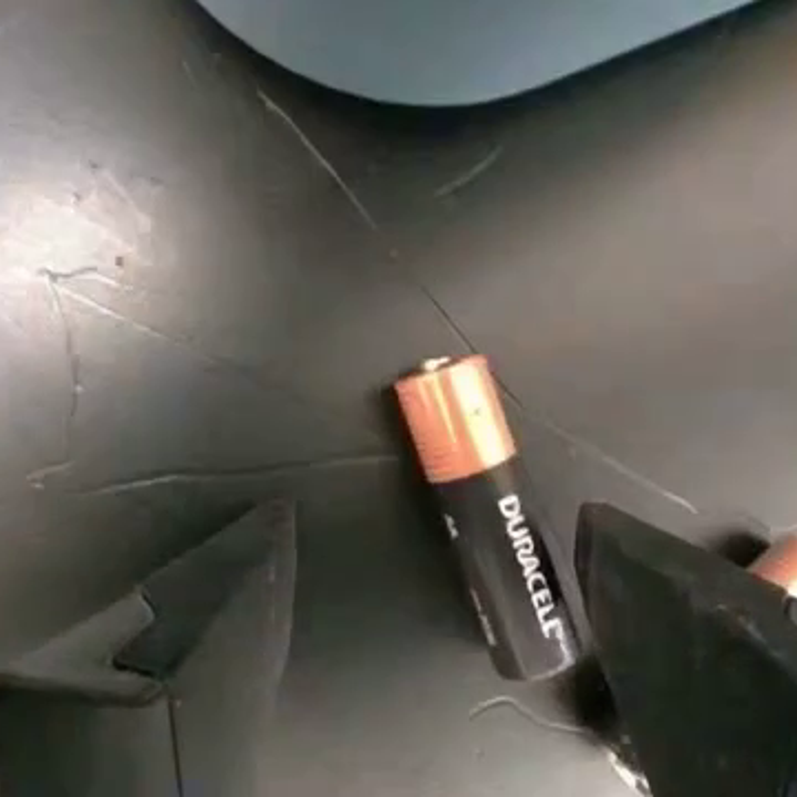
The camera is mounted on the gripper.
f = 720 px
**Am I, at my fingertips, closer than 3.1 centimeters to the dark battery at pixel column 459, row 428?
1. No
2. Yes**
2

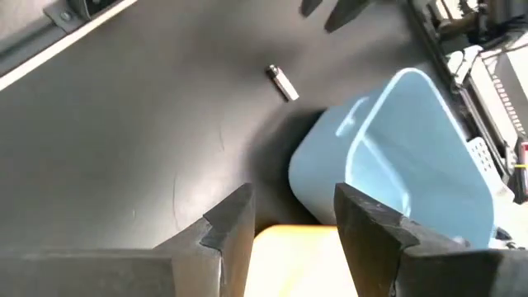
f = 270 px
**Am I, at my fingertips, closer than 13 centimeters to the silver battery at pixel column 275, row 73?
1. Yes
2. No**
2

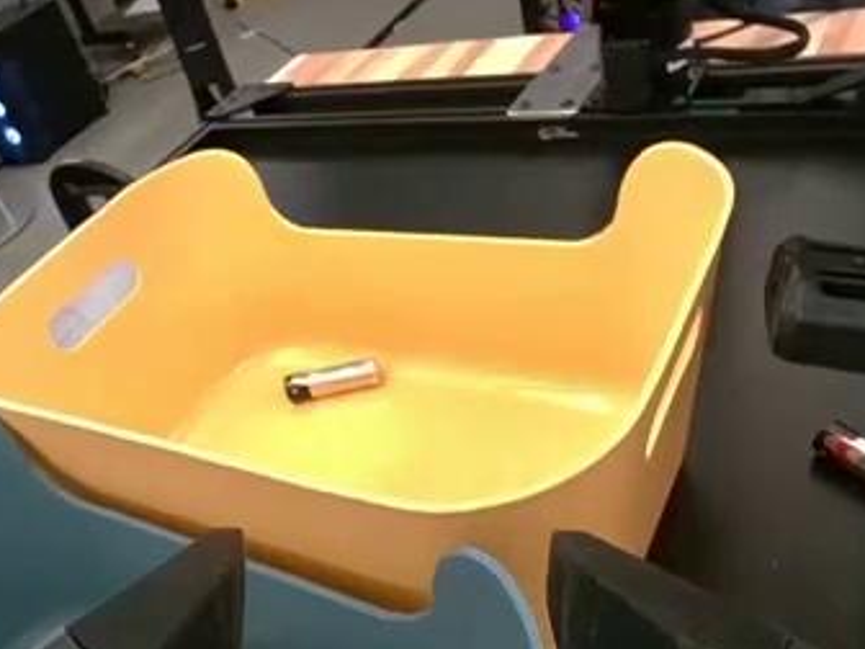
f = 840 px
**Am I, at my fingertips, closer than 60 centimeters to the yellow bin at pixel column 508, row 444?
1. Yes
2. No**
1

